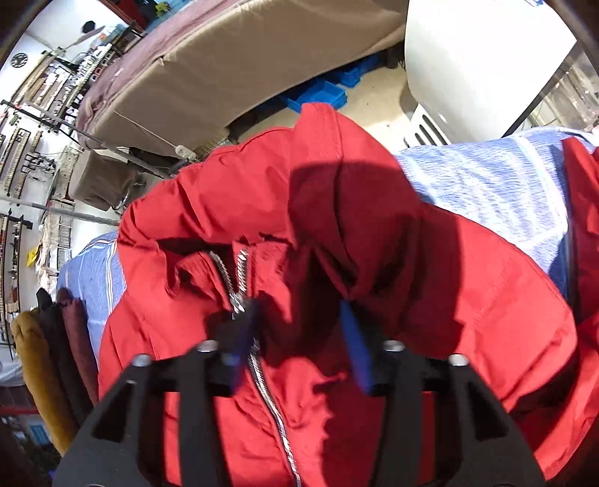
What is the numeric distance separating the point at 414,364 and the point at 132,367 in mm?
90

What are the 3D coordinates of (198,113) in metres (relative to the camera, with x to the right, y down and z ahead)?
(-0.362, -0.472, 0.672)

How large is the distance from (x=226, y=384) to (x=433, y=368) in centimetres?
6.4

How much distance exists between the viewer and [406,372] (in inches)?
2.19

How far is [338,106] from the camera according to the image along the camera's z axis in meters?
0.91

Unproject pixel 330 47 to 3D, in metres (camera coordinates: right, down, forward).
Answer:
(0.105, -0.665, 0.560)

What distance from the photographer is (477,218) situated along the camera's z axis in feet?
0.57

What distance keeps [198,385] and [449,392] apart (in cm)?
7.4

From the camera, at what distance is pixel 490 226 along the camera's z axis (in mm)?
169

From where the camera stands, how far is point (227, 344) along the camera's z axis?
73 mm

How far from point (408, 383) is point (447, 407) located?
18mm

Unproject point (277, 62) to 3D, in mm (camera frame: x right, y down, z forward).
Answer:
(-71, -598, 580)

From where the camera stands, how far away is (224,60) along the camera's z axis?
1.680 ft

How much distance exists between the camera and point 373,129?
89.2 centimetres

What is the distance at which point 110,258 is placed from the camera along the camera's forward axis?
349mm

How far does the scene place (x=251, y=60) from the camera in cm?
54.6
